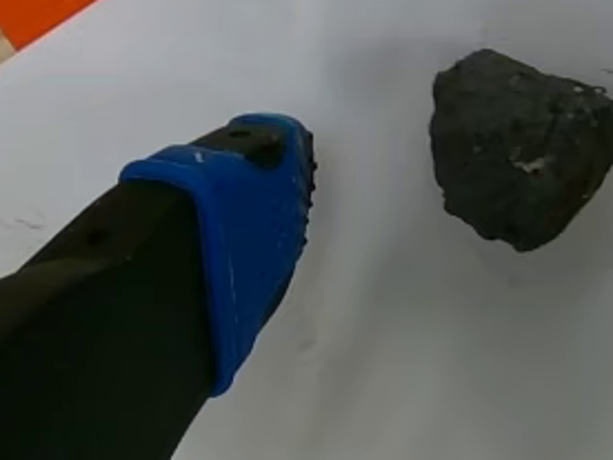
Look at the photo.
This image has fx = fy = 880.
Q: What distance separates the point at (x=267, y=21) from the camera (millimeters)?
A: 120 mm
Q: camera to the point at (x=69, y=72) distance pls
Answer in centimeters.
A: 13 cm
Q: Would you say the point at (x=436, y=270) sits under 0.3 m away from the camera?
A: Yep
